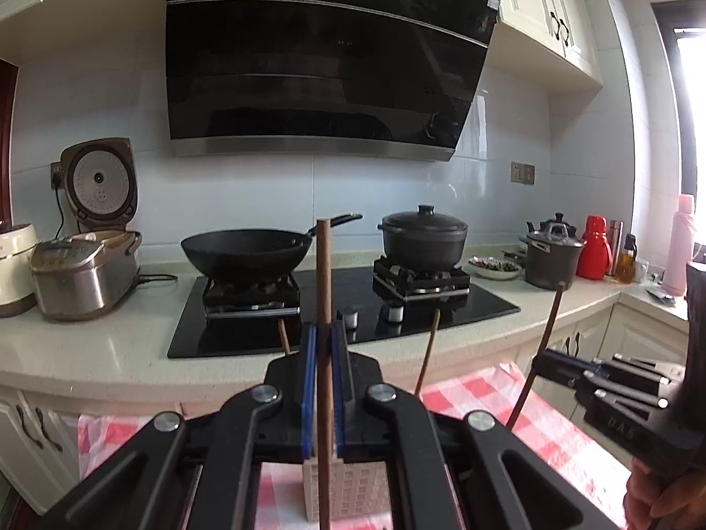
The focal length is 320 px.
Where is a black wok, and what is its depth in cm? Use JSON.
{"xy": [243, 257], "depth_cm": 60.6}
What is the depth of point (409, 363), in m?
0.522
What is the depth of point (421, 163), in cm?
109.9
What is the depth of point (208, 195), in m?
0.946
